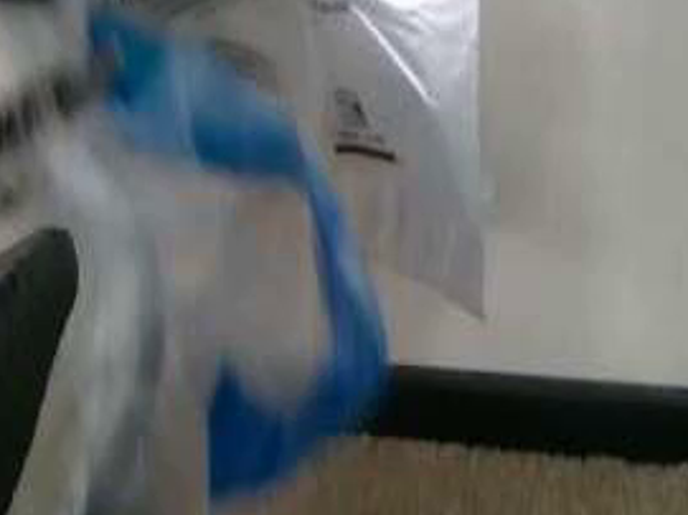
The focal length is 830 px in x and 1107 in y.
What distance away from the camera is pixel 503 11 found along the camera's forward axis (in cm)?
43.3

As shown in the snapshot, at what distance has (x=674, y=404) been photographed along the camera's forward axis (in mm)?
525

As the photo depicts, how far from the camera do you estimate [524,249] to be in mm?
503

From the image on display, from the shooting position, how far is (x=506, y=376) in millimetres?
554

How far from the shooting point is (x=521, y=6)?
430mm

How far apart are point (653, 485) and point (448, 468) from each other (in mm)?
134

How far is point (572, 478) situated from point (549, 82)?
21.6 cm

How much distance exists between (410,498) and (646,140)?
0.793ft

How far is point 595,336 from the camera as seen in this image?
1.707 ft

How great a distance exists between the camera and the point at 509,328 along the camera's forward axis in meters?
0.537

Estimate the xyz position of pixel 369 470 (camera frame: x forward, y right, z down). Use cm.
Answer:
(59.1, 1.6, 11.3)

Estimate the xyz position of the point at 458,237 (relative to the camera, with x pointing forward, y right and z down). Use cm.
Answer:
(31.2, 4.2, -0.6)

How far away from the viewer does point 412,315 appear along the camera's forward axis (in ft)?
1.819

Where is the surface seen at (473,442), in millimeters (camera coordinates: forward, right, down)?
(582, 89, 97)

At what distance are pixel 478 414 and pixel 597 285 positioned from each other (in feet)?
0.378

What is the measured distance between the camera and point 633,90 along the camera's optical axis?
1.431ft

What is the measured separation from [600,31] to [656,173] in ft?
0.237
